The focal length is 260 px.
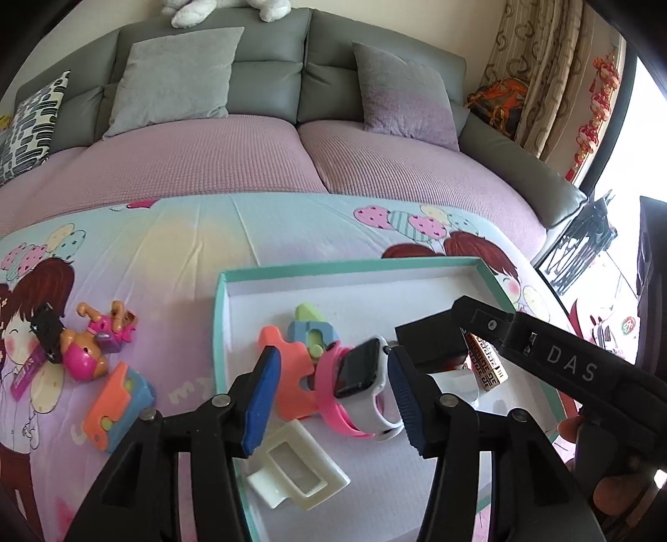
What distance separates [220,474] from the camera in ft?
0.151

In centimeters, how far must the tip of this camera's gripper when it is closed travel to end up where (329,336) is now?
5.5

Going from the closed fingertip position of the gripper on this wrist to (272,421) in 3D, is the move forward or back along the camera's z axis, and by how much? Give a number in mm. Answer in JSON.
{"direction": "forward", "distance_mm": 25}

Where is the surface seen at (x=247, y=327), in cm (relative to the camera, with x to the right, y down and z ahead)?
(-6.8, 3.2, 19.7)

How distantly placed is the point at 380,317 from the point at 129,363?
0.223 m

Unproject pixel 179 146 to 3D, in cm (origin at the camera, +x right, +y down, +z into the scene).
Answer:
(-31.8, -29.3, 40.3)

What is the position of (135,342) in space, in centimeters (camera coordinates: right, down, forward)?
(-16.4, 4.6, 16.4)

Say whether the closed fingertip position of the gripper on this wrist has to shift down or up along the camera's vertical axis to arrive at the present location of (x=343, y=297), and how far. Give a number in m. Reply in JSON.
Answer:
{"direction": "up", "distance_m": 0.025}

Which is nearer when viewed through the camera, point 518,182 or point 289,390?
point 289,390

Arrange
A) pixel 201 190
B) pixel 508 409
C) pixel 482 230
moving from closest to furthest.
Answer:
pixel 508 409 → pixel 201 190 → pixel 482 230

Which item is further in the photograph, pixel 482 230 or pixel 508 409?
pixel 482 230

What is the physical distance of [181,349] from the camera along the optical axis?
0.174 m

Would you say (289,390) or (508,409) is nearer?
(289,390)

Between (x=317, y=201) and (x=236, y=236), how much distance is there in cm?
13.2

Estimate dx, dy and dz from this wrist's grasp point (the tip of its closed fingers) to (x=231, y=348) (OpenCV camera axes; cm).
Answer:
(-7.7, 1.2, 5.1)

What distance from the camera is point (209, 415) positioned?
0.067m

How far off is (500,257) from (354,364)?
0.338 meters

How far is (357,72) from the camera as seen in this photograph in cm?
68.3

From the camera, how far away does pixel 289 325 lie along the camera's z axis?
0.190 m

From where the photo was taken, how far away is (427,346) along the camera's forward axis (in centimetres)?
18.1

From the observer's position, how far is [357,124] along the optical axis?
2.357 feet

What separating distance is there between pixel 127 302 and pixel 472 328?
27.3cm

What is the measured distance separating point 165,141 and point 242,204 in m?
0.355

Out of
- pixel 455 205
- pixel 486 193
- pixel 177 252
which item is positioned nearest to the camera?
pixel 177 252

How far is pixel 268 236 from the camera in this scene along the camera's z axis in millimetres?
270

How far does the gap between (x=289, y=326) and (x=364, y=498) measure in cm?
13.9

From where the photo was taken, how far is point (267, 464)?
117 mm
